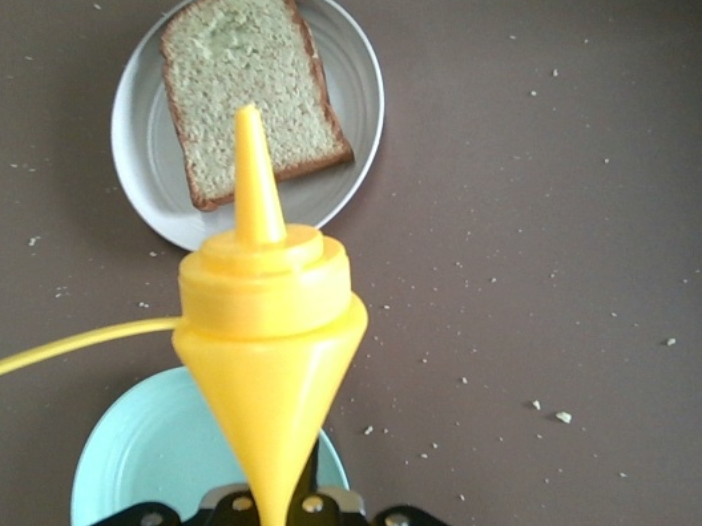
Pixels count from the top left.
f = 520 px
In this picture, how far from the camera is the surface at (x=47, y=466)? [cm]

37.5 centimeters.

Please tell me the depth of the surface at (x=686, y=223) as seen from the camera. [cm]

32.5 centimeters.

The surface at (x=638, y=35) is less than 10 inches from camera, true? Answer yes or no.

No.

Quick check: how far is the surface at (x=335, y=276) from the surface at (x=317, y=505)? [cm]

5.2 centimeters.

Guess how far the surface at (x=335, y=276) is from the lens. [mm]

115 millimeters.

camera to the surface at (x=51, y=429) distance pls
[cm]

37.8 centimeters.

